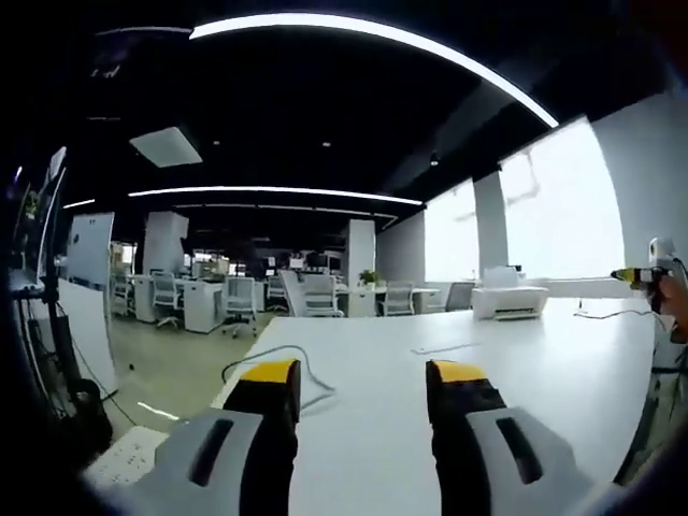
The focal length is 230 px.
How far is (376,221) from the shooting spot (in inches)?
258.06

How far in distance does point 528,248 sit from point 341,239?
4.705 m

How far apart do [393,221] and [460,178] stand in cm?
291.9

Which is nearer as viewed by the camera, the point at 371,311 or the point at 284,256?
the point at 371,311

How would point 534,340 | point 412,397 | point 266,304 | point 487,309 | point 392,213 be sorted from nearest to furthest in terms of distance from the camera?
point 412,397 → point 534,340 → point 487,309 → point 266,304 → point 392,213

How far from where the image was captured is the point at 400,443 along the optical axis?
8.10 inches

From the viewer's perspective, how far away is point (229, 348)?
2.297 meters

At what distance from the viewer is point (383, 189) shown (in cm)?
440.8

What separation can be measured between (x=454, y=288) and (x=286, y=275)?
2.265 m

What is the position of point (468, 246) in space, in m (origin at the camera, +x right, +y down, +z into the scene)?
(1.890, -0.187, 3.597)

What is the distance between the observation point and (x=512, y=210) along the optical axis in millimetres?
2646

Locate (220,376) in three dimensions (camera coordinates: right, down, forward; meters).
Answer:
(-1.242, 1.072, 1.543)

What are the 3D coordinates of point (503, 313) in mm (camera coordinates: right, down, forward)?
(740, 286, 961)

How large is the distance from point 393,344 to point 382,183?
3.832m

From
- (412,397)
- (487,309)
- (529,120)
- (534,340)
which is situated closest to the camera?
(412,397)

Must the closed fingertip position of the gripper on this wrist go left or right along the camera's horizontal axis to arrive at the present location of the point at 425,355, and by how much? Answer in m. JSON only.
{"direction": "right", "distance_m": 0.181}

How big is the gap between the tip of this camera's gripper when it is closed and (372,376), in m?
0.360

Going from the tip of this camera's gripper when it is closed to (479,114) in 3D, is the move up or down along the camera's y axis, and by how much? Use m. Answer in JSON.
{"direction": "up", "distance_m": 1.700}

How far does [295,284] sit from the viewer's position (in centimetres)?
156.9

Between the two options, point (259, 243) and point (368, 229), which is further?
point (368, 229)

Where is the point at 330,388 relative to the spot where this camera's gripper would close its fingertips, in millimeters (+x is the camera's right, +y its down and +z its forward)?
(-49, 188, 236)

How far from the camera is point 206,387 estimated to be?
128.8cm

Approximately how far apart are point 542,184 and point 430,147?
1.652 m

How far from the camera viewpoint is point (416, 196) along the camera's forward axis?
15.418 ft

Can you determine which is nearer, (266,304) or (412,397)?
(412,397)

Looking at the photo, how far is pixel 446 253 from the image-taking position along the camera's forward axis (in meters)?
4.197

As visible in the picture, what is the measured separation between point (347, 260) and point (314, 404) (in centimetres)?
568.9
